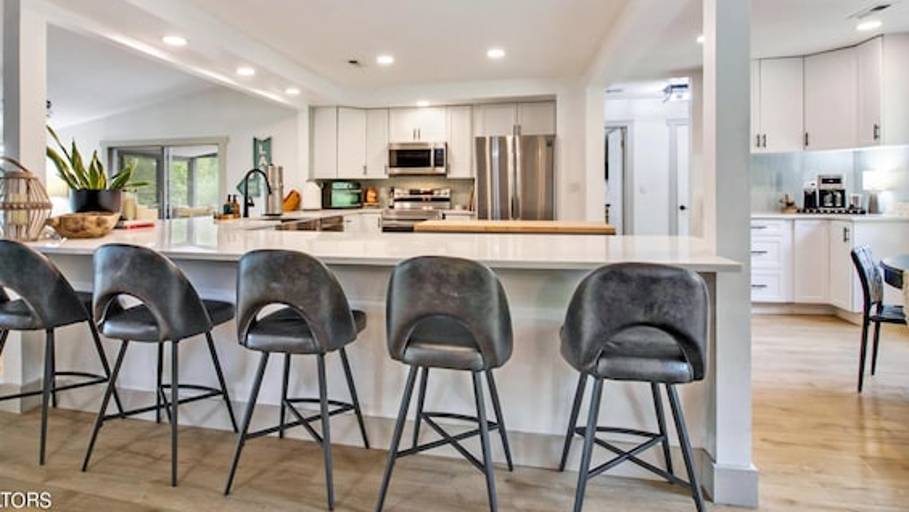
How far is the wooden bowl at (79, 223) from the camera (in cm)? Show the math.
Edge pixels: (47, 224), (118, 223)
Actual size ≈ 36.7 cm
Size in the image = sqrt((118 - 47)^2 + (224 - 223)^2) = 71 px
Focal length ≈ 470 px
Depth = focal length * actual size / size in the image = 470 * 36.7 / 71 = 242.9 cm
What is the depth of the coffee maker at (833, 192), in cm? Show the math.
Edge pixels: (831, 174), (831, 209)
Actual size ≈ 32.9 cm
Size in the image = 209 - 174 = 35 px
Depth = focal length * actual size / size in the image = 470 * 32.9 / 35 = 441.8 cm
